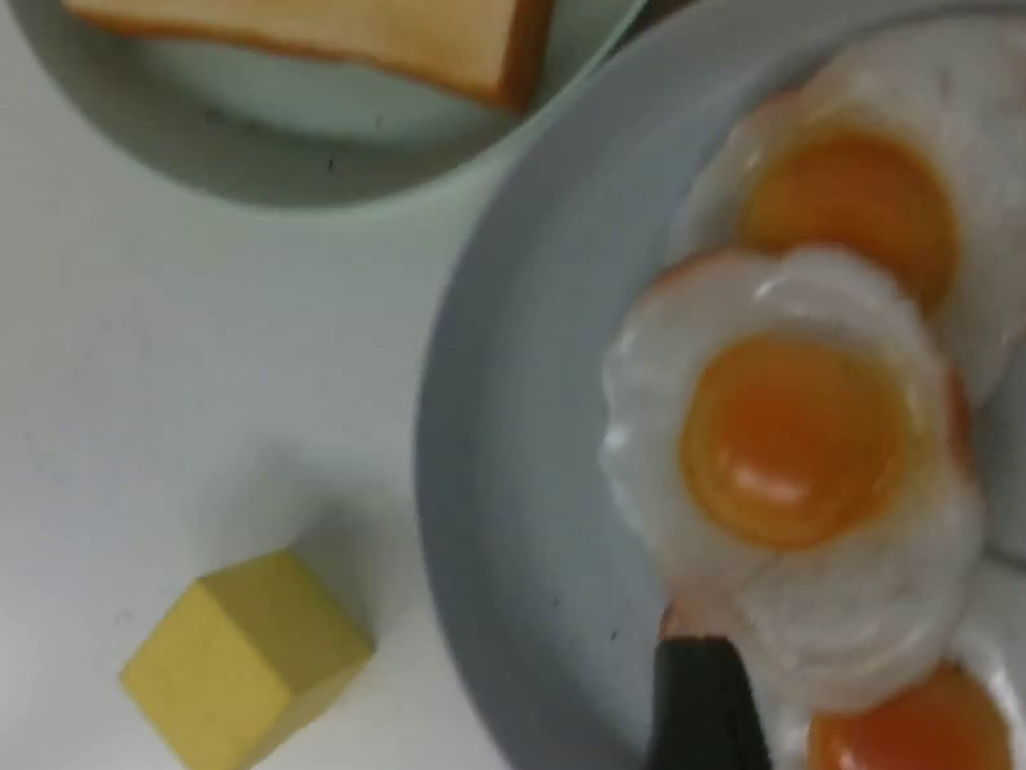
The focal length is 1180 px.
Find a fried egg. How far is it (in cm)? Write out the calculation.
Position in the image: (788, 447)
Opposite edges: (686, 264), (920, 676)
Size in the image = √((920 - 686)² + (676 - 264)²) = 474 px
Actual size ≈ 8.9 cm
Distance from the camera = focal length · actual size / size in the image = 1180 · 8.9 / 474 = 22.2 cm
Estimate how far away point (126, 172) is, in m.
0.303
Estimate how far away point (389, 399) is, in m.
0.279
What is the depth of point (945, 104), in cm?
21.4
